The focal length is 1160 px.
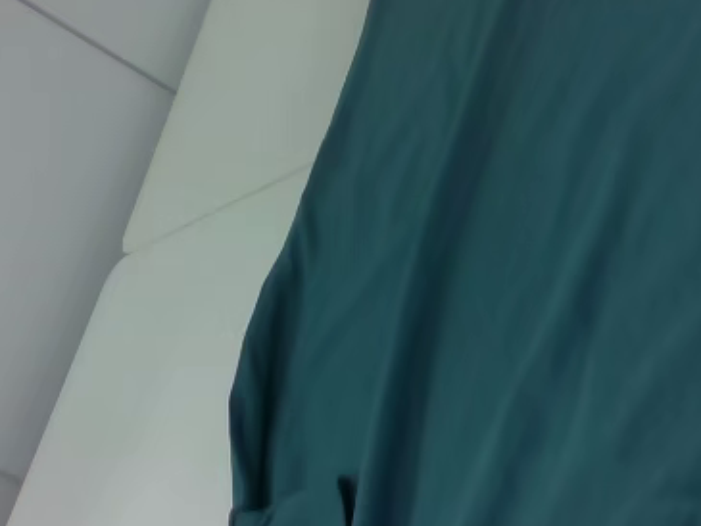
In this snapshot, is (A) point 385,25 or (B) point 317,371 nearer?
(B) point 317,371

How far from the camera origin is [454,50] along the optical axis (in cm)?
66.0

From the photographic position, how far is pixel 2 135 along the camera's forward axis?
1039mm

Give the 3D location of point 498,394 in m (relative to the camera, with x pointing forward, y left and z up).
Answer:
(0.485, -0.060, -0.054)

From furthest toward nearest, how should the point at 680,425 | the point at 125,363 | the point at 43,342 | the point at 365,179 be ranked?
the point at 43,342 → the point at 125,363 → the point at 365,179 → the point at 680,425

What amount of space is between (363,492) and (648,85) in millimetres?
211

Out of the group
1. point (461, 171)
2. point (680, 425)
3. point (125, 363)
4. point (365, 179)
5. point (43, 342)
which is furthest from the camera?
point (43, 342)

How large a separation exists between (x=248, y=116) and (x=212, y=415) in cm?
28.1

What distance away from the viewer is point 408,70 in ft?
2.287

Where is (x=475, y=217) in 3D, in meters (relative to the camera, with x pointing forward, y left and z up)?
(0.564, -0.060, 0.022)

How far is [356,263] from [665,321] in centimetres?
23.9

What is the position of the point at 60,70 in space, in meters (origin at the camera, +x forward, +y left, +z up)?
(1.079, 0.273, 0.182)

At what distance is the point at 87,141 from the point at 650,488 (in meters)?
0.792

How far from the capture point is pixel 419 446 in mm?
516

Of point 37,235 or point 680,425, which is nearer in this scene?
point 680,425

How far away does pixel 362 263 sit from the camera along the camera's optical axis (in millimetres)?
634

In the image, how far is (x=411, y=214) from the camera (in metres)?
0.616

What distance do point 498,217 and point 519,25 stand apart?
0.399ft

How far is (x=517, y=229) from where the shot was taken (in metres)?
0.532

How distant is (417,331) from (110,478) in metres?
0.335

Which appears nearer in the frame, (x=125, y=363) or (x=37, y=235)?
(x=125, y=363)

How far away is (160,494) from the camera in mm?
714

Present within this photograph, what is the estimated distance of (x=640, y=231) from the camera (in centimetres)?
46.2
